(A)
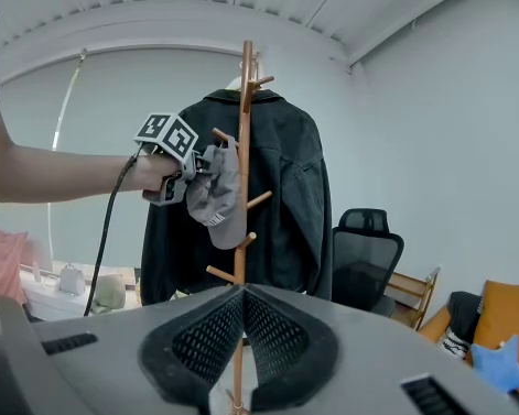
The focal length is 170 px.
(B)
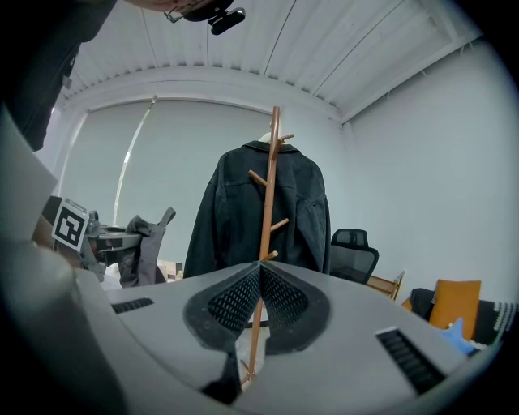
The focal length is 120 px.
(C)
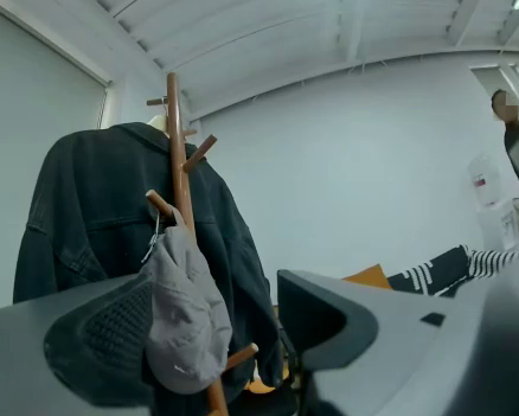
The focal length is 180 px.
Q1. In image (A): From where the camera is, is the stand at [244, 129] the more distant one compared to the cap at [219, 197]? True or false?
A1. True

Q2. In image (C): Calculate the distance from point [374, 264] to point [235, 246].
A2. 1608 mm

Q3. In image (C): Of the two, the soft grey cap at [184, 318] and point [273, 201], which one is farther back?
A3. Point [273, 201]

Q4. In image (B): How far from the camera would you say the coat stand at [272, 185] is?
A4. 470 mm

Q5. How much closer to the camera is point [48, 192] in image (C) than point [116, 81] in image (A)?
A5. 825 mm

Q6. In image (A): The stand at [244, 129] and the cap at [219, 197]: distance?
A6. 221 mm

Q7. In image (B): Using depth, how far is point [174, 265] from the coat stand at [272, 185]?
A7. 1368 mm

